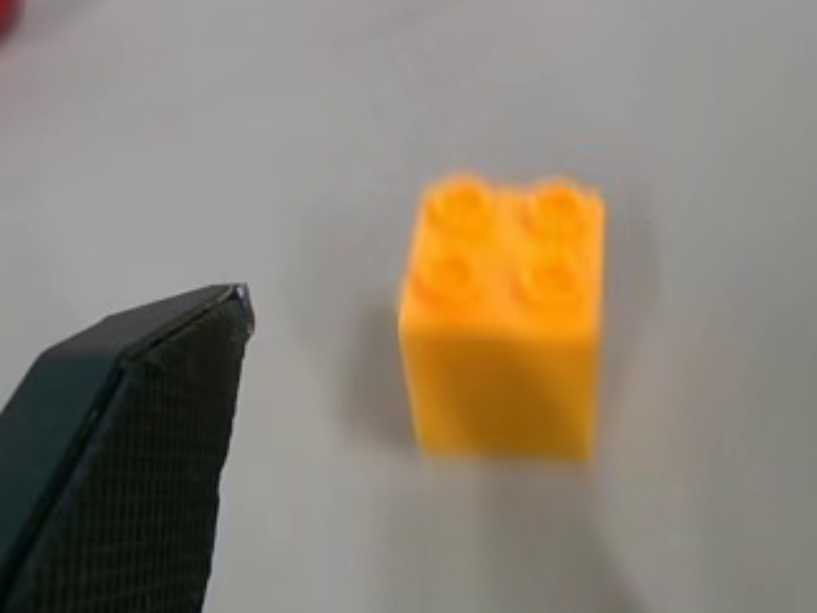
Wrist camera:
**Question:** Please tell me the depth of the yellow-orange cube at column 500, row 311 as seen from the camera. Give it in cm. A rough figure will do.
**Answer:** about 15 cm

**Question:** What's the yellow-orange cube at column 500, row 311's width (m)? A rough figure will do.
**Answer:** about 0.03 m

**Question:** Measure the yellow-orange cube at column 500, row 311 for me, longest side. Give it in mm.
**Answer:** about 46 mm

